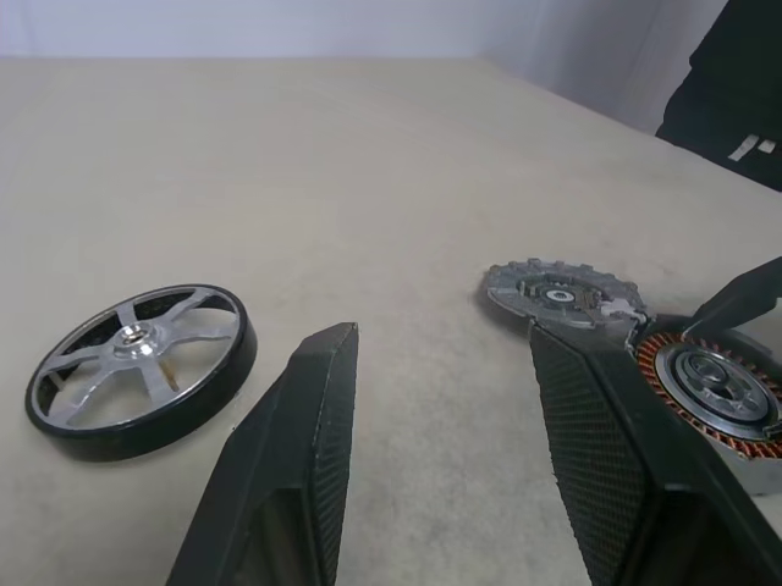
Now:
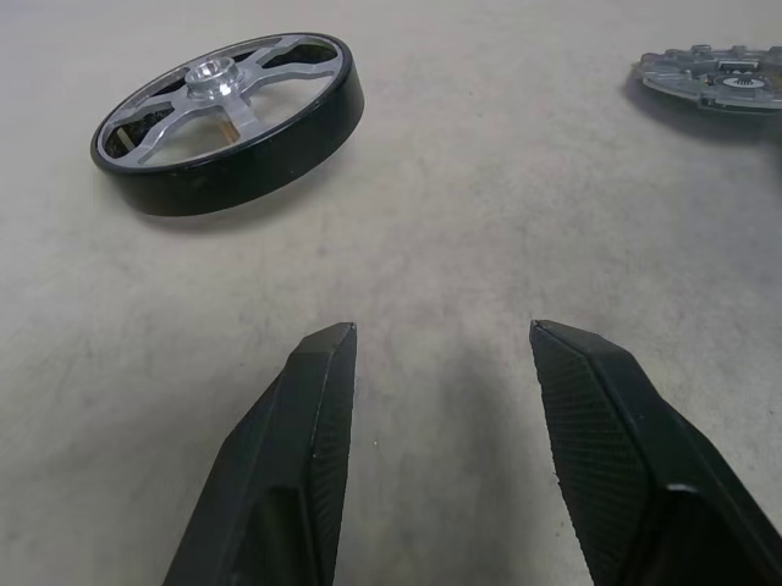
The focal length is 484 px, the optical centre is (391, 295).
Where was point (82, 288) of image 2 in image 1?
[9, 538]
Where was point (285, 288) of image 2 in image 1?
hidden
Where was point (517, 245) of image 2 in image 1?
[384, 458]
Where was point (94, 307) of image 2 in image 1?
[20, 557]
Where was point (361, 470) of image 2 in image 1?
out of view
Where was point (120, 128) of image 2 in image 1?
[52, 375]
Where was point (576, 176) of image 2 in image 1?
[433, 385]
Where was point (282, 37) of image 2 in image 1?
[191, 289]
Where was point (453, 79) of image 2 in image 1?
[341, 293]
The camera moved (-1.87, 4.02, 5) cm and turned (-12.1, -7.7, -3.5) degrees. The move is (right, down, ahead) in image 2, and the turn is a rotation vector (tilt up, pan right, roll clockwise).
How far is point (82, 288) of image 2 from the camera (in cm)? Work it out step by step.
Same point in image 1: (9, 538)
Lens distortion: too large to triangulate
Depth ≈ 14.2 cm
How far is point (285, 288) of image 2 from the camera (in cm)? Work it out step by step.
Same point in image 1: hidden, so can't triangulate
Depth ≈ 14.0 cm
